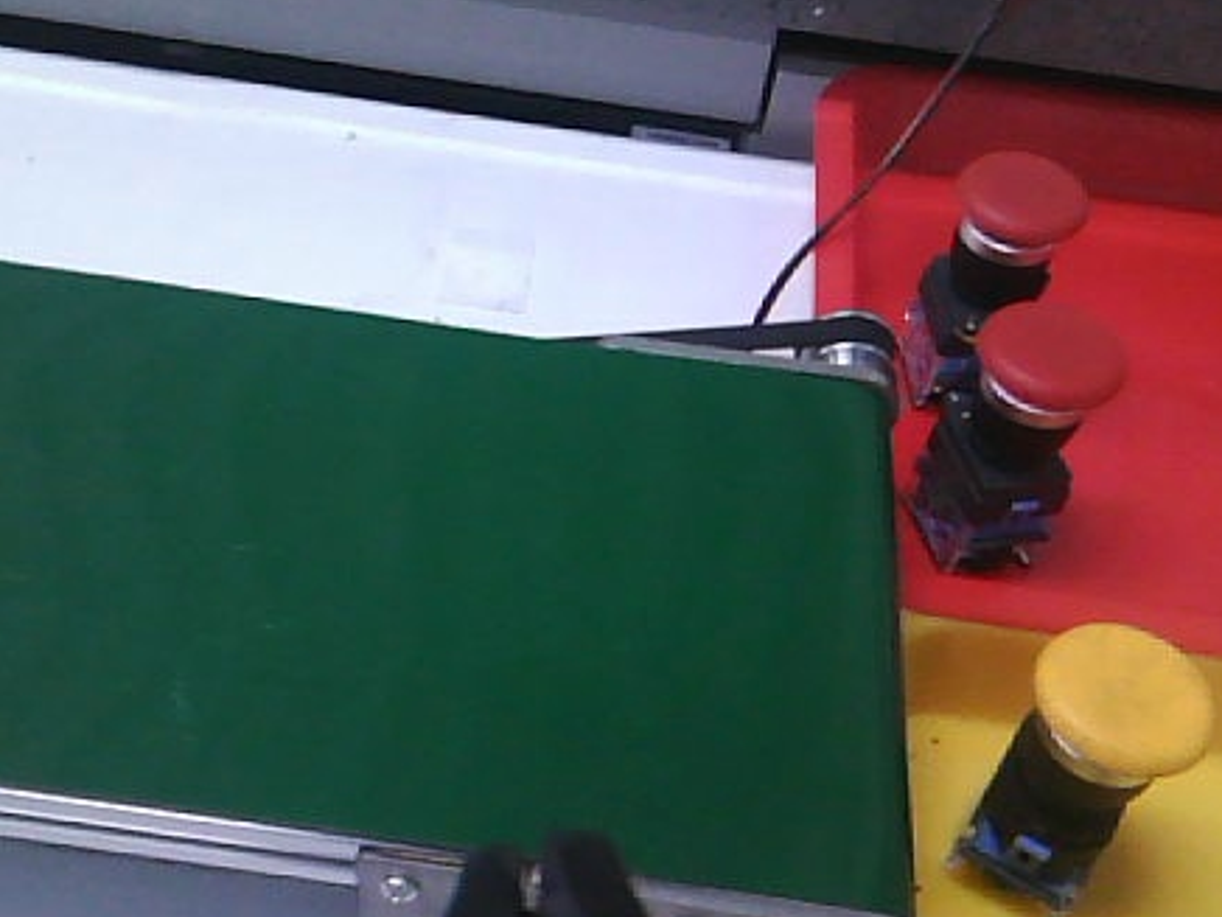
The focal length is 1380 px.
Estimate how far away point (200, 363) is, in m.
0.347
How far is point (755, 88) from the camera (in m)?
0.518
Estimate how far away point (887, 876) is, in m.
0.272
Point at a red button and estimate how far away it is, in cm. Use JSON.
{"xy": [1018, 197], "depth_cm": 39.4}
